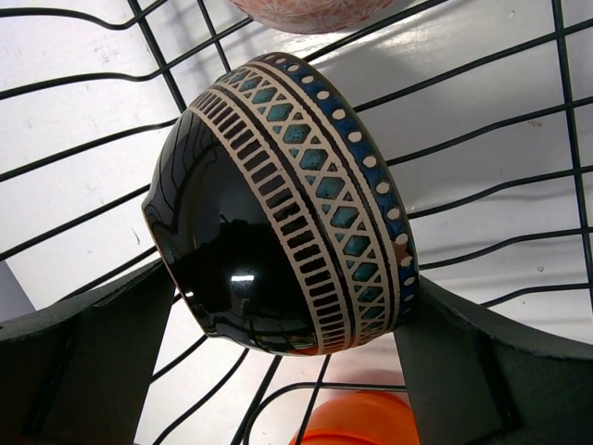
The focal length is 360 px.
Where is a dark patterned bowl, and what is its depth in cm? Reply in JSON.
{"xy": [274, 213], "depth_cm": 8.8}
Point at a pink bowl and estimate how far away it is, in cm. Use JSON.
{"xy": [289, 16], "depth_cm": 13.0}
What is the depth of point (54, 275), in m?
0.373
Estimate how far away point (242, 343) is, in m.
0.116
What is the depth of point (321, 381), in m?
0.281
